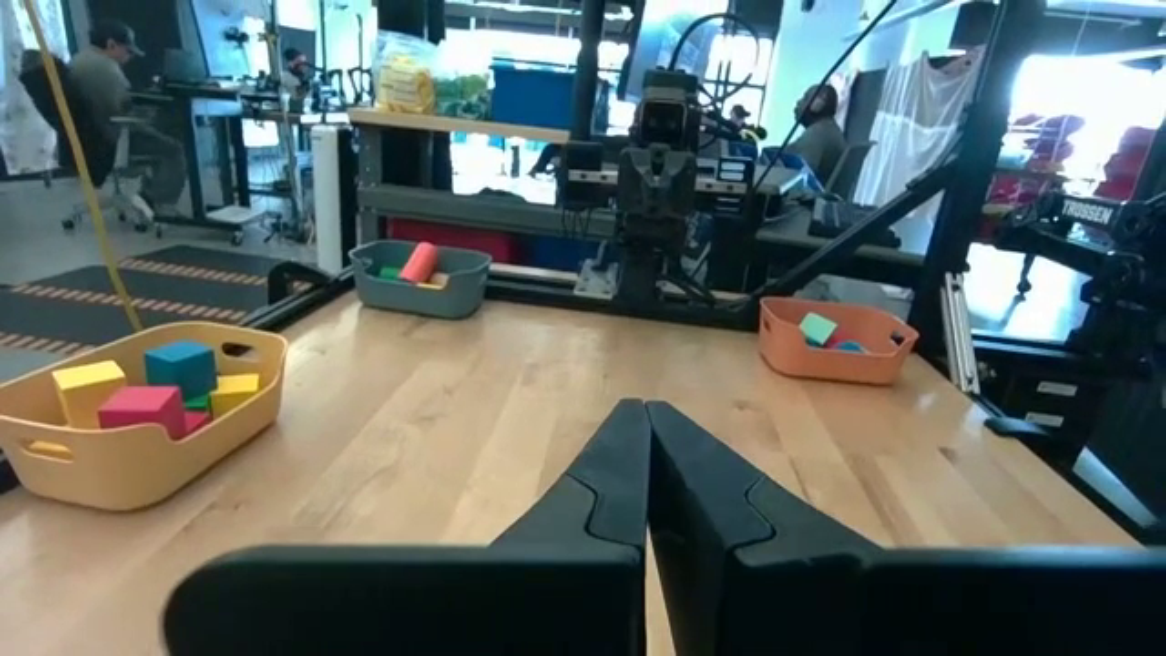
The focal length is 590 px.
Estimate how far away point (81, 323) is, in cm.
260.4
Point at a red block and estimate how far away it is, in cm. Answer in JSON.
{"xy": [195, 418], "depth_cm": 37.6}
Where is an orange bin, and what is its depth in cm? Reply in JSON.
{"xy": [871, 327], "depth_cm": 68.7}
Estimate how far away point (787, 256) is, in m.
1.084
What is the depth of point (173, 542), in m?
0.317
